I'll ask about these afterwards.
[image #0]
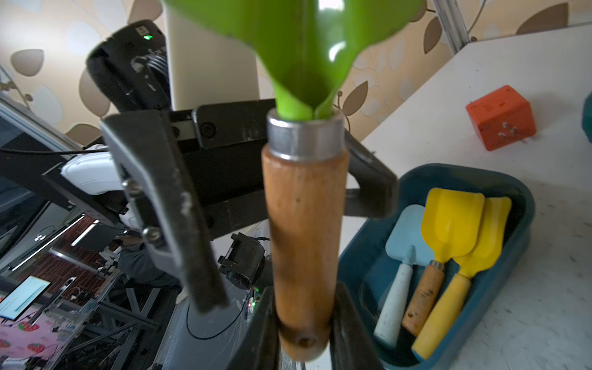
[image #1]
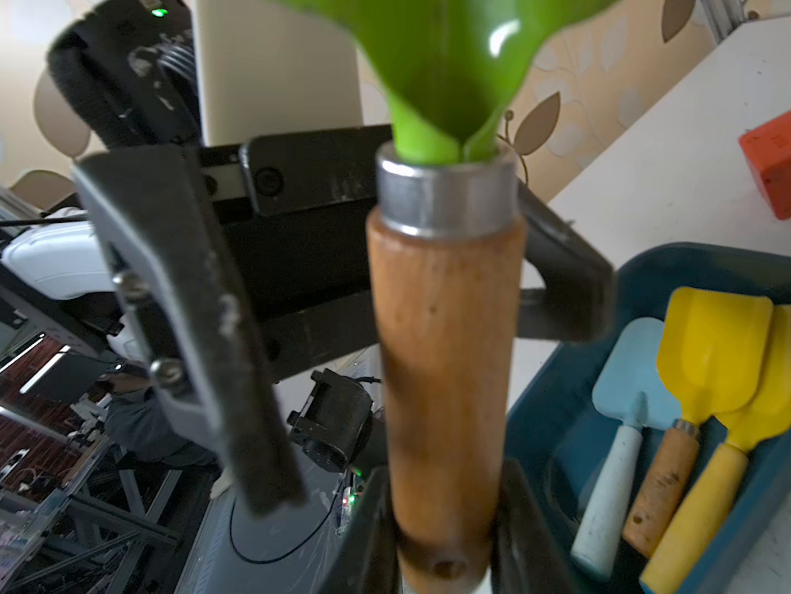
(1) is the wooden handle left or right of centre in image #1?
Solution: right
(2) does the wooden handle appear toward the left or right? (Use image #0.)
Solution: right
